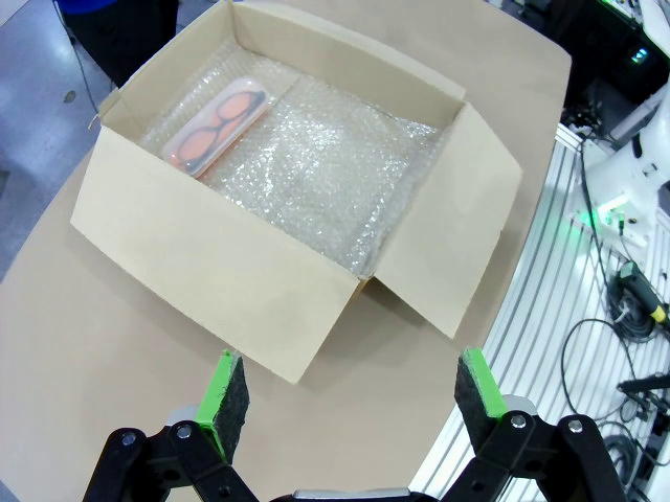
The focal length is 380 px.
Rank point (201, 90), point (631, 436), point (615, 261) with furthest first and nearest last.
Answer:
point (615, 261), point (631, 436), point (201, 90)

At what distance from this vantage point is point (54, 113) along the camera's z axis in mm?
1468

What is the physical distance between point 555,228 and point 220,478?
76.2 cm

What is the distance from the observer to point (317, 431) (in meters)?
0.386

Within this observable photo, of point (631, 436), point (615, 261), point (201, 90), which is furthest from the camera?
point (615, 261)

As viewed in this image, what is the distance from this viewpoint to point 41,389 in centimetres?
35.4

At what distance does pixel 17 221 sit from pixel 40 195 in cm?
16.9

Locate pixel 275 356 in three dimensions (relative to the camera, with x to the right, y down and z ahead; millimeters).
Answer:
(-58, 98, 363)

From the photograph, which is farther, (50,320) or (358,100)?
(358,100)

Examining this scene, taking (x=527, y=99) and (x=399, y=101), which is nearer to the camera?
(x=399, y=101)

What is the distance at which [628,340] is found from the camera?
2.009 ft

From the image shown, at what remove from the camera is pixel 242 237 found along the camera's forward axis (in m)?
0.350

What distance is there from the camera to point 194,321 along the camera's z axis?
408 mm

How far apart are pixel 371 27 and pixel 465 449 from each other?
71.7 centimetres

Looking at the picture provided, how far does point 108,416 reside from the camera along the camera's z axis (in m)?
0.361

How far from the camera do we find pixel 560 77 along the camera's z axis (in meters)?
0.605

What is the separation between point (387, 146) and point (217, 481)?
463 mm

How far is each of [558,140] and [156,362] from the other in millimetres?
894

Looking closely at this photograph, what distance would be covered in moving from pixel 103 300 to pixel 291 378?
0.819ft

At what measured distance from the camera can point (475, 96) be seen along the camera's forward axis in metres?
0.548

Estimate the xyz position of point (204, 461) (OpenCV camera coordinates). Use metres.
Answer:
(-0.035, 0.055, 0.088)

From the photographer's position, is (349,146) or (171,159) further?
(349,146)

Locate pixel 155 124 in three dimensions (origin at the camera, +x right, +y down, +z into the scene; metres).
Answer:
(-0.241, -0.178, 0.452)
